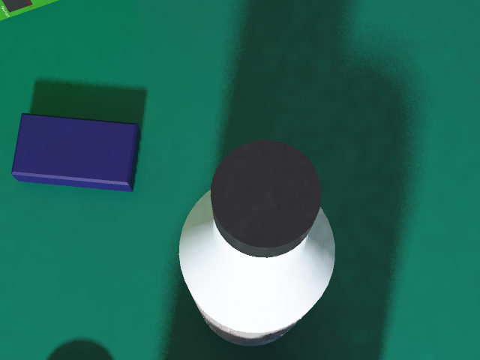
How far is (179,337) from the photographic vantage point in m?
0.429

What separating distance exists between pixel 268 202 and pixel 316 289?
0.291 feet

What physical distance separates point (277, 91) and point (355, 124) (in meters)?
0.049

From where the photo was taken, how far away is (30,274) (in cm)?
43.8

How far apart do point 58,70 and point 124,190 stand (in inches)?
3.37

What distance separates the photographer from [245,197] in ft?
0.695

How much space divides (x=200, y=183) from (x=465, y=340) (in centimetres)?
17.0

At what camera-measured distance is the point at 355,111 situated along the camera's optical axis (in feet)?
1.518

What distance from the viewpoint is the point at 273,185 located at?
213 mm

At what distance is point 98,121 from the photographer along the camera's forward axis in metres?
0.441

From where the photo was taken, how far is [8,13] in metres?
0.472

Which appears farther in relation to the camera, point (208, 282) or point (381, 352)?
point (381, 352)

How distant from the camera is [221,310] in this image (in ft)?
0.949

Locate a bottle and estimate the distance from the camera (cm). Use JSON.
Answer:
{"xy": [258, 244], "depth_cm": 20.9}

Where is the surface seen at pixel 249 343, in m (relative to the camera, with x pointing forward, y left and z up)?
(0.405, -0.005, -0.084)

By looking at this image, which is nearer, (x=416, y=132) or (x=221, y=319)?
(x=221, y=319)

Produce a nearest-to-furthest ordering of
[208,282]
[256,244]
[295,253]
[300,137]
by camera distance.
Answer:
[256,244] → [295,253] → [208,282] → [300,137]

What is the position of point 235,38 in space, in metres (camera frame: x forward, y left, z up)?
(0.474, 0.002, 0.085)
